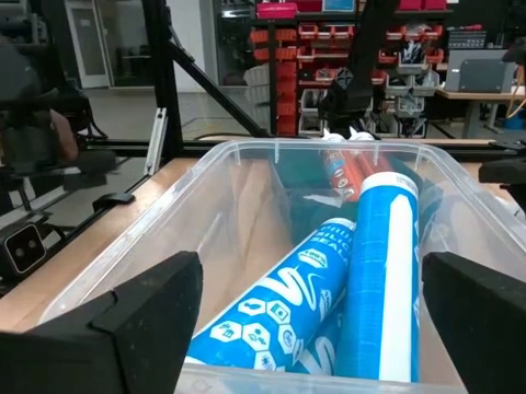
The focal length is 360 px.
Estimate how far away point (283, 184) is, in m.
0.335
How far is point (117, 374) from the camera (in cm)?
6.0
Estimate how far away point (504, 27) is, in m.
3.471
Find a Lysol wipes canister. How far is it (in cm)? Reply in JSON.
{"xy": [255, 338], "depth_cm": 16.1}
